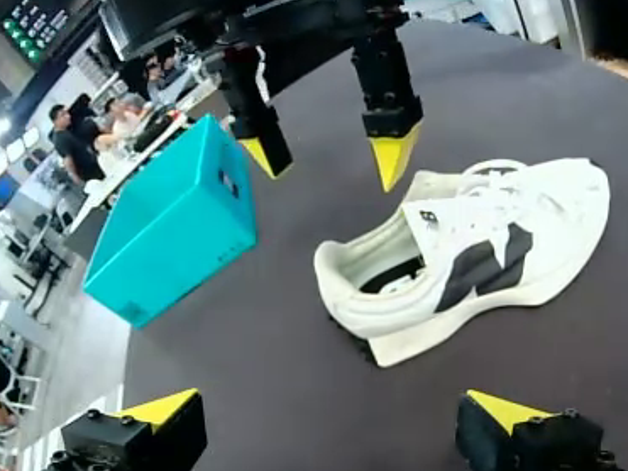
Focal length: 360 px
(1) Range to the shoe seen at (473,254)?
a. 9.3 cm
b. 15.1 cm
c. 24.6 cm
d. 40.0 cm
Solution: c
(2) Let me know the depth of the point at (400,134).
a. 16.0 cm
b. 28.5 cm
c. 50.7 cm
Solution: a
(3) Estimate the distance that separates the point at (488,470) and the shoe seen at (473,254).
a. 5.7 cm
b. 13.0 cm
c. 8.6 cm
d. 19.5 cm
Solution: d
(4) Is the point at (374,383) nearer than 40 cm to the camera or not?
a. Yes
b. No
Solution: a
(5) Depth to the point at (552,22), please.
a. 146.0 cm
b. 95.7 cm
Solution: a
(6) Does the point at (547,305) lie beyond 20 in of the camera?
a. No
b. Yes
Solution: a
